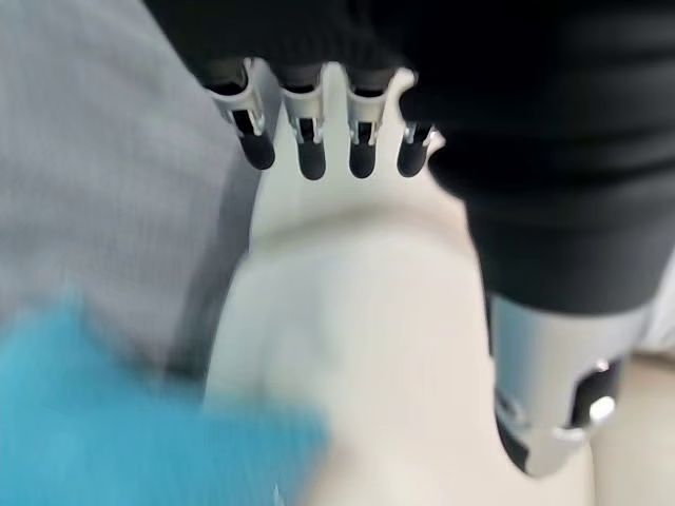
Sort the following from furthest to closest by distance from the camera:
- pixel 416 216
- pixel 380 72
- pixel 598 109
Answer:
pixel 416 216
pixel 380 72
pixel 598 109

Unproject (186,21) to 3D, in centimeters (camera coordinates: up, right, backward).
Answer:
(5.3, -3.3, -6.9)

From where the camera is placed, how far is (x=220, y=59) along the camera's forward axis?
0.079 meters

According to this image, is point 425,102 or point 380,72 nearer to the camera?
point 425,102

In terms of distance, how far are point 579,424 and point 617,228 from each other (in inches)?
1.91

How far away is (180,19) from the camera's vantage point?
70 mm

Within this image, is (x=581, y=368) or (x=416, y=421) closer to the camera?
(x=581, y=368)

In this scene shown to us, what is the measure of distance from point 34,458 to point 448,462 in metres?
0.187

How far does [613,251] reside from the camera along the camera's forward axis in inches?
2.07

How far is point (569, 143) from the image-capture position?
47mm

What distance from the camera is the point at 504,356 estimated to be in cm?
7.4

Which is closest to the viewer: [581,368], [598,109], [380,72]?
[598,109]

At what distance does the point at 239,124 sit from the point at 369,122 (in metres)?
0.059

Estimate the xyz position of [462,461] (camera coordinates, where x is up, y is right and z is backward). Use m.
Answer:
(-0.098, 0.061, -0.171)

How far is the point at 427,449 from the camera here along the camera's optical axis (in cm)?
16.5

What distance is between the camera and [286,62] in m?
0.074

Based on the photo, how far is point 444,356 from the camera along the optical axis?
0.624ft

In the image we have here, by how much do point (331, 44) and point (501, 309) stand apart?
0.064 m

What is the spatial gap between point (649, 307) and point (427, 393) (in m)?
0.131

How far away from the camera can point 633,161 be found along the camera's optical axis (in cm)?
4.6

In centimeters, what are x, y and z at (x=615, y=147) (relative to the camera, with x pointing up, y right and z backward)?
(1.7, 3.7, -4.6)

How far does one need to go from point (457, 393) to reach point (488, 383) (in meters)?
0.025

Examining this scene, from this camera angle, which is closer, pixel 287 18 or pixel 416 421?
pixel 287 18
